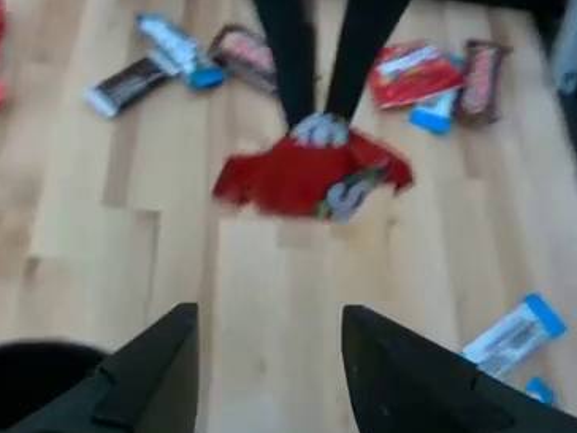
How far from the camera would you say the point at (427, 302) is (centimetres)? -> 39.2 centimetres
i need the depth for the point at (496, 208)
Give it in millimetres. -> 449 millimetres
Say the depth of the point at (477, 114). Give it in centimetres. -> 47.9 centimetres
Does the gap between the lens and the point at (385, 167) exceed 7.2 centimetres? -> yes
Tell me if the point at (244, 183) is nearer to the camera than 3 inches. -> no
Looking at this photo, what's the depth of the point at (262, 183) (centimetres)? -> 14.8 centimetres
